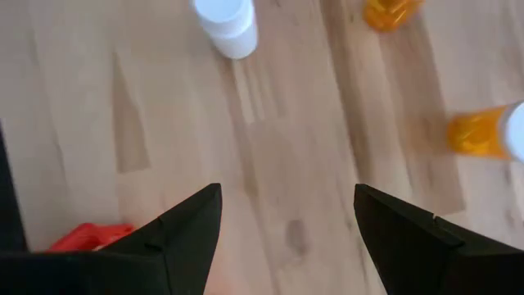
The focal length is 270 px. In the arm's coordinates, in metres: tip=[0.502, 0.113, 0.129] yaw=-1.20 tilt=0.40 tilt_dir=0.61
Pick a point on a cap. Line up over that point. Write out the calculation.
Cap: pixel (224, 15)
Where the gripper would land: (293, 172)
Gap right in the picture ~ -0.043 m
Gap up in the picture ~ 0.106 m
Picture right, in the arm's axes = (cos(yaw), sin(yaw)) = (cos(-1.20), sin(-1.20)) = (0.362, -0.932)
Picture up, in the arm's axes = (-sin(yaw), cos(yaw)) = (0.932, 0.362)
Move = gap right * picture right + gap up * picture up = -0.043 * (0.362, -0.932) + 0.106 * (0.932, 0.362) = (0.083, 0.078) m
Target = tip + move = (0.502, 0.113) + (0.083, 0.078) = (0.585, 0.191) m
Distance to move = sqrt(0.083**2 + 0.078**2) = 0.114 m
Already lined up (within 0.02 m)? 0.114 >= 0.02, so no
